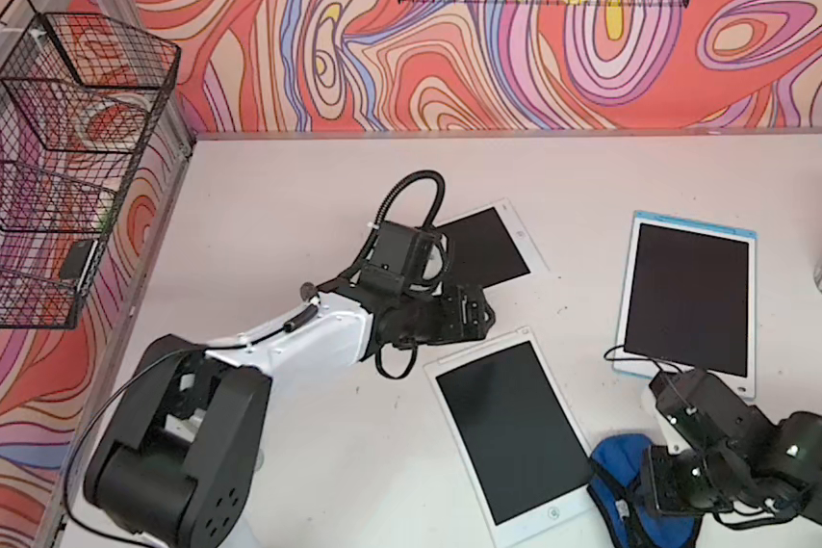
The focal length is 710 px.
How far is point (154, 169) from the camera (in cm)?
117.8
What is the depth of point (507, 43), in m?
1.14
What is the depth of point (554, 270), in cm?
105.2
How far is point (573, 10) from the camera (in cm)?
109.3
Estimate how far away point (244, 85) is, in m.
1.19
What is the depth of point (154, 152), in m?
1.19
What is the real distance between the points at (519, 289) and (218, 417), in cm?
60.8
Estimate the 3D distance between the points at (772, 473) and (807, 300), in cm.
50.3
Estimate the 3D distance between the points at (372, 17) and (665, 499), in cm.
78.5
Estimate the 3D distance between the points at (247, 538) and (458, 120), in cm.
80.7
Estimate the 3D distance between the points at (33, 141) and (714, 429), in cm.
80.5
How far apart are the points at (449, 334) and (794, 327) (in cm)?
50.7
